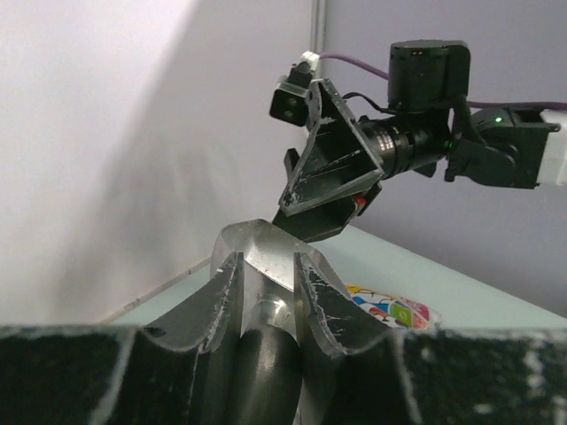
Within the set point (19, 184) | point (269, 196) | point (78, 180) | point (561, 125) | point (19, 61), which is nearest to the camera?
point (561, 125)

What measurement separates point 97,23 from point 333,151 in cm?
43.2

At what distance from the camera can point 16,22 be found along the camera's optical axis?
458 mm

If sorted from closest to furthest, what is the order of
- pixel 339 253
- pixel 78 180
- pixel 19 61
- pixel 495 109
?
1. pixel 495 109
2. pixel 19 61
3. pixel 78 180
4. pixel 339 253

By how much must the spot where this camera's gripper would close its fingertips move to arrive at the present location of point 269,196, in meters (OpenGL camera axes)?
(-0.031, 0.061, -0.828)

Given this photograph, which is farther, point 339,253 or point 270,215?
point 270,215

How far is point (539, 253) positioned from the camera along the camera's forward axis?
2.508ft

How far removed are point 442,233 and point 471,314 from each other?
0.212m

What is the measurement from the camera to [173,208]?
29.45 inches

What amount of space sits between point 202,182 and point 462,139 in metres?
0.551

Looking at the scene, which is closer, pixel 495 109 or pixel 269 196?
pixel 495 109

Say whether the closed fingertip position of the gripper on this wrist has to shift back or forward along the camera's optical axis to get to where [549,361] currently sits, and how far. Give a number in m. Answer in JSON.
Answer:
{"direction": "back", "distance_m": 0.117}

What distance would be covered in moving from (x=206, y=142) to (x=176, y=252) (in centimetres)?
23.8

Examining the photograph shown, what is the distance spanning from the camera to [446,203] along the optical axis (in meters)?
0.851

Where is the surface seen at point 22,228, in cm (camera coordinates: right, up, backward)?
(-38.2, -2.4, -54.5)

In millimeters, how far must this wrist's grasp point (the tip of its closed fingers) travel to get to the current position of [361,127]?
228

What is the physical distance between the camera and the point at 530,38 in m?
0.641

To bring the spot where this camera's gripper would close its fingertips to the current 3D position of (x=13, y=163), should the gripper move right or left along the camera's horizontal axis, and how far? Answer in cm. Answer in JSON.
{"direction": "left", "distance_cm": 36.3}

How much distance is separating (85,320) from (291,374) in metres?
0.684

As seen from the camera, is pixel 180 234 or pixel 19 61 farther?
pixel 180 234

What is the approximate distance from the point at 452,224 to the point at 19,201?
0.823 meters

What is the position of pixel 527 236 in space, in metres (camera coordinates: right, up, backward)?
(0.488, -0.049, -0.766)

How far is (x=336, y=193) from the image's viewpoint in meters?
0.288

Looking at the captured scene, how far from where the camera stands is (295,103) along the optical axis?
384mm

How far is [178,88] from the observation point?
66.6cm

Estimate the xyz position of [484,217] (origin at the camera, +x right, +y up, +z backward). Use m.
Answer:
(0.423, -0.010, -0.809)

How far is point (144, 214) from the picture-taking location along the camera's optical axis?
2.302ft
